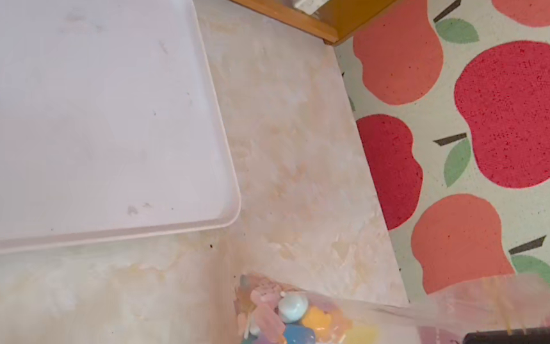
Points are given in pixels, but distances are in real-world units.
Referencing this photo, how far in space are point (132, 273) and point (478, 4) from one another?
619mm

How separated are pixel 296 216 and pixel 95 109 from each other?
0.27 metres

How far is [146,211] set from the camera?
362mm

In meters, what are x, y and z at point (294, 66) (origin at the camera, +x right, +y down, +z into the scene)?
(0.021, -0.134, 0.638)

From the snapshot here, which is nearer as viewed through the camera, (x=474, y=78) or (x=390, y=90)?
(x=474, y=78)

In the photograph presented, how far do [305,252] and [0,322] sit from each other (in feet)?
1.13

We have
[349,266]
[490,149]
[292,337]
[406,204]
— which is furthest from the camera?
[406,204]

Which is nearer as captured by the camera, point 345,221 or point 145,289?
point 145,289

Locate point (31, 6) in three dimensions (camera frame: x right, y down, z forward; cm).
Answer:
(-20.3, -12.8, 34.6)

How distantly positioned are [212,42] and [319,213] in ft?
0.78

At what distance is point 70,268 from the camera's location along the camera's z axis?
0.30 m

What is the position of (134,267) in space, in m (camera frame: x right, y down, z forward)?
(-0.117, 0.074, 0.338)

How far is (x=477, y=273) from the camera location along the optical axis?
681 mm

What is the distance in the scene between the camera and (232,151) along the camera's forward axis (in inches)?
18.88

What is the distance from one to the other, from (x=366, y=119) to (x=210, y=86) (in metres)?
0.40

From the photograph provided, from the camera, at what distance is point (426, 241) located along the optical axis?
0.73m

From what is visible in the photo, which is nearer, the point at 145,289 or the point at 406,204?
the point at 145,289

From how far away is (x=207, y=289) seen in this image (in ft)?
1.27

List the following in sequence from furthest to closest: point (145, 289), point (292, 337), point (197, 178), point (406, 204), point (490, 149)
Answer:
point (406, 204), point (490, 149), point (197, 178), point (145, 289), point (292, 337)

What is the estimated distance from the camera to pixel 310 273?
0.51m

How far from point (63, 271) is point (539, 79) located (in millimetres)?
639

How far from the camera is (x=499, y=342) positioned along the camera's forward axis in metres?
0.20

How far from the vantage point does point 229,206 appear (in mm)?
438
